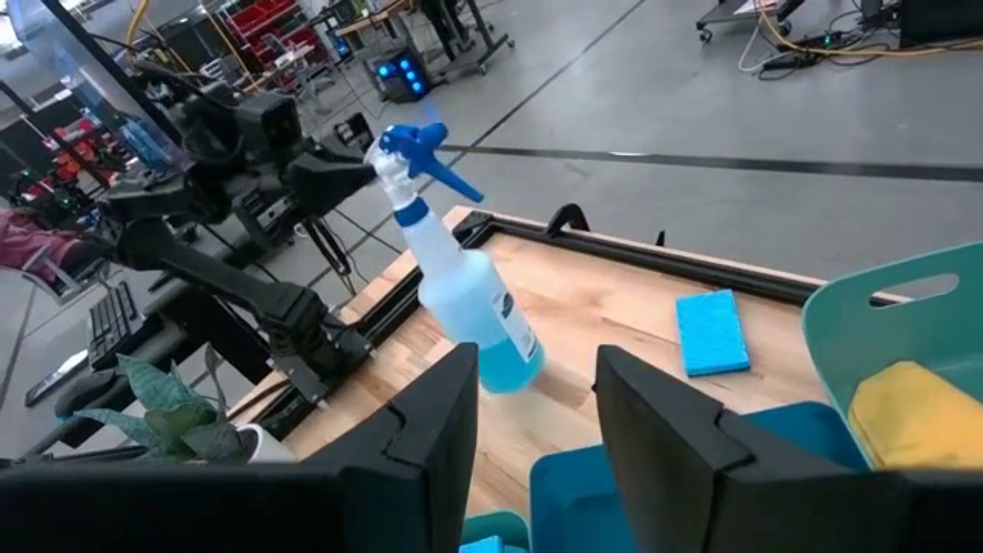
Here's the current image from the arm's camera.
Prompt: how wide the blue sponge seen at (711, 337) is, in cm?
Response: 6.1

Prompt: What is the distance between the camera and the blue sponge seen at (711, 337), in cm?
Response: 54.0

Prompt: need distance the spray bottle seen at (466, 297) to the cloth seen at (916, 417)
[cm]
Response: 38.9

